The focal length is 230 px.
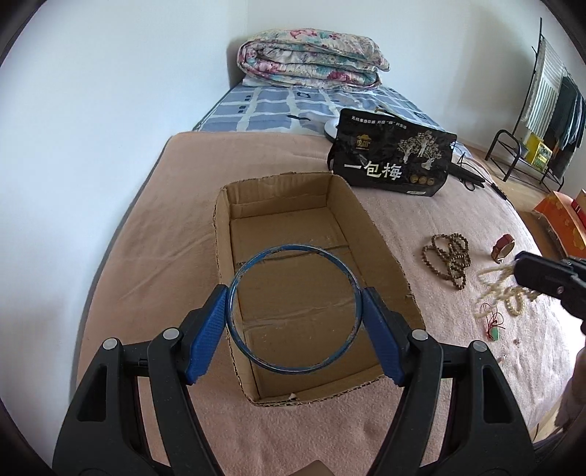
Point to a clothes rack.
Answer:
[542, 110]

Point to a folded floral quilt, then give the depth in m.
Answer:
(311, 59), 0.844 m

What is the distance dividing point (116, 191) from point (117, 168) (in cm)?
4.1

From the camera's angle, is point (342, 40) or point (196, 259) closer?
point (196, 259)

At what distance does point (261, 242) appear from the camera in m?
0.299

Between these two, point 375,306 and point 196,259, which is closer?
point 375,306

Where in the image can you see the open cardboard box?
(385, 242)

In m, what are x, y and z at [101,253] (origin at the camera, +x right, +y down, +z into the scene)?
(-0.309, 0.038, 0.262)

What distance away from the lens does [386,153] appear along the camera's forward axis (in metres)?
0.355

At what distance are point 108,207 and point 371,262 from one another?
41.0cm

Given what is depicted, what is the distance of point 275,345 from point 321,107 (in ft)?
2.553

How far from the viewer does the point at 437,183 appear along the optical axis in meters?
0.375

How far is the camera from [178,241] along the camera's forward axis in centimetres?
29.4

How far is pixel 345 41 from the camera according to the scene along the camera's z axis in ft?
2.484

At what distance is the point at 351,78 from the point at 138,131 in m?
1.006

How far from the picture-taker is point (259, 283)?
0.853 ft

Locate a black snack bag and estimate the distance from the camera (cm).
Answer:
[392,157], 35.9 cm

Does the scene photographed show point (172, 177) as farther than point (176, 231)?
Yes

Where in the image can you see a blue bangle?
(291, 311)

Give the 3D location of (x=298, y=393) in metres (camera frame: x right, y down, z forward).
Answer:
(0.004, 0.154, 0.174)

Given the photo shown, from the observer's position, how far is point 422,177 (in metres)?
0.370

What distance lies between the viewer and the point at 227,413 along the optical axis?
16.4 centimetres

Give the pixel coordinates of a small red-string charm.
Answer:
(493, 326)
